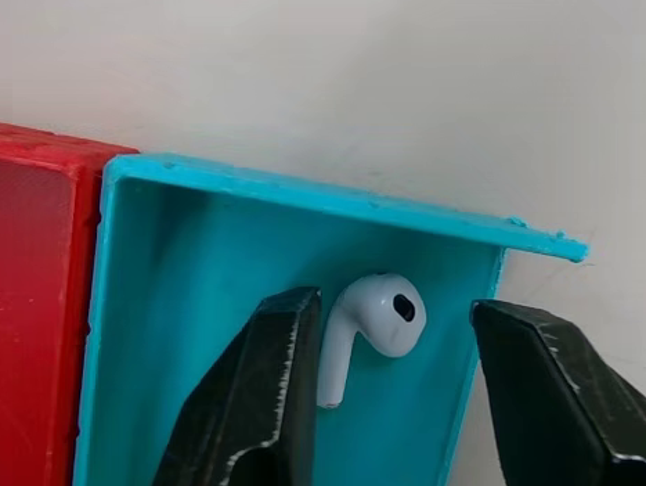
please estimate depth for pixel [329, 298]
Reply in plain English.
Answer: I'd say 107 millimeters.
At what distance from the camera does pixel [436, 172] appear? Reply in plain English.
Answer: 105 millimeters, roughly.
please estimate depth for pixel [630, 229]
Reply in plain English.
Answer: Depth: 108 millimeters.
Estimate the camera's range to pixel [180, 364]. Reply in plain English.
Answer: I'd estimate 105 millimeters.
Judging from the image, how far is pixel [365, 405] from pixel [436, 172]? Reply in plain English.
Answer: 48 millimeters
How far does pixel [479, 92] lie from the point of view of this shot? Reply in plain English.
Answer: Maybe 104 millimeters.
